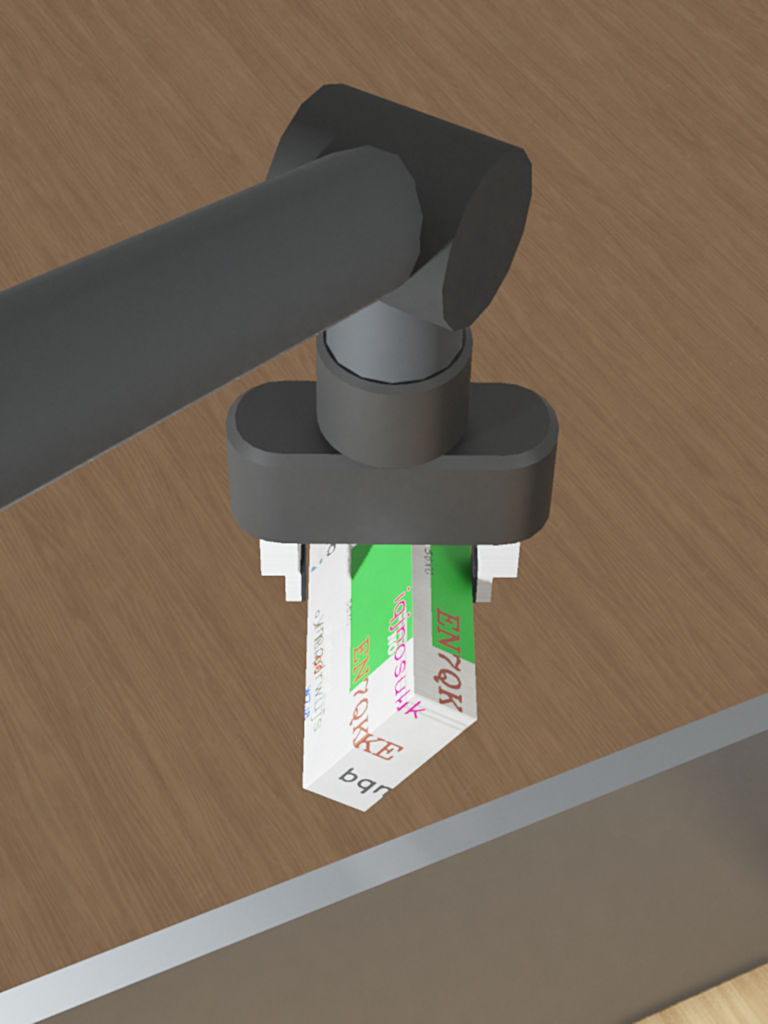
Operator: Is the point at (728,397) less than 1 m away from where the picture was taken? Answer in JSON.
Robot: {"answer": false}
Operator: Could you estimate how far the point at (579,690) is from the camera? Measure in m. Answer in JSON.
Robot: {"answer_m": 2.64}
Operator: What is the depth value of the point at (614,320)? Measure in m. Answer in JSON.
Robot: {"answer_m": 3.20}
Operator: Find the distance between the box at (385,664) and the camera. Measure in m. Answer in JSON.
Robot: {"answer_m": 0.97}
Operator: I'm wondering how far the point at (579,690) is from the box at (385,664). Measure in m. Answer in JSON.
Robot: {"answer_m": 1.69}
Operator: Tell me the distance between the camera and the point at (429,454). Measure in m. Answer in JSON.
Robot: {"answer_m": 0.91}
